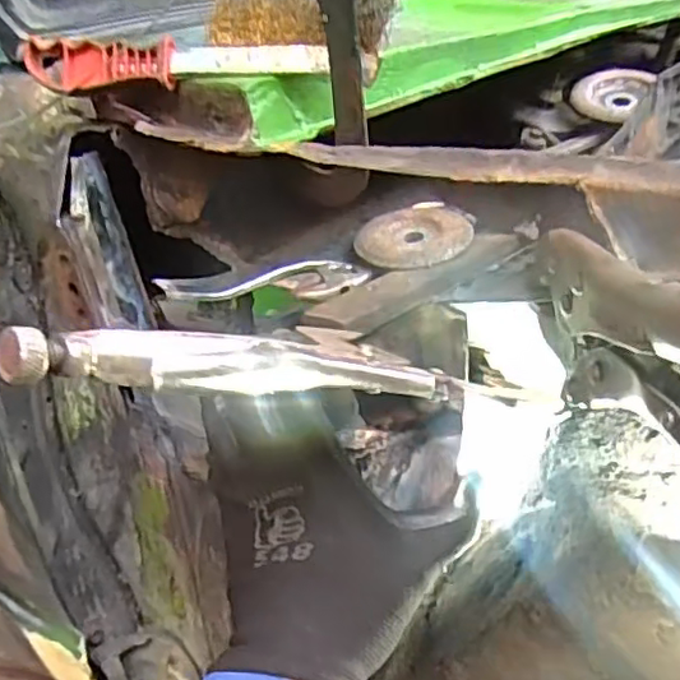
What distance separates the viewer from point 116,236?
52.0 centimetres

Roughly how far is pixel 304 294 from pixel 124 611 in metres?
0.35

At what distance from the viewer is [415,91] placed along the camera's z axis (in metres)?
0.50

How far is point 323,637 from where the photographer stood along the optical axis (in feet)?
1.13

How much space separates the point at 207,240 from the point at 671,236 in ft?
1.12

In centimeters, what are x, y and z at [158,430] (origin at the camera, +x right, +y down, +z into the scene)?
(-12.5, 6.3, 52.0)

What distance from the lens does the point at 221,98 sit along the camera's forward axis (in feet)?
1.46

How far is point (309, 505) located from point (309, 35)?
0.26 m

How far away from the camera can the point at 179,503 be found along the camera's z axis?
1.771ft

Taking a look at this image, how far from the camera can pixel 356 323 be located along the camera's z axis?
17.10 inches

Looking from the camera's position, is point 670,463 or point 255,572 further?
point 670,463

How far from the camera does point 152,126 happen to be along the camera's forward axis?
1.437 feet

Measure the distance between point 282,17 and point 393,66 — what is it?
9.3 cm

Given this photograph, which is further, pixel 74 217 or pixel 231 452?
pixel 74 217

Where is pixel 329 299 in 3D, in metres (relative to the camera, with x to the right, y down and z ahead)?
(-0.006, -0.026, 0.486)

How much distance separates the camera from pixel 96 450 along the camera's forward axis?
0.56m

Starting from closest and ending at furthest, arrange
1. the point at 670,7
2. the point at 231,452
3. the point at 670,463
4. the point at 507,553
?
the point at 231,452 < the point at 670,463 < the point at 507,553 < the point at 670,7

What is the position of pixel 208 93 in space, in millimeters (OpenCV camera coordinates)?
(-77, -145, 449)

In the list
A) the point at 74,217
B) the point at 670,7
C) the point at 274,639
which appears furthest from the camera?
the point at 670,7

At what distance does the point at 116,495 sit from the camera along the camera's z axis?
1.896 ft

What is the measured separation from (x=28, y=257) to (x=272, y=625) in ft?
1.11

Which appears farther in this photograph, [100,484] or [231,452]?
[100,484]

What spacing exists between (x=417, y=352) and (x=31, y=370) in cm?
20.6
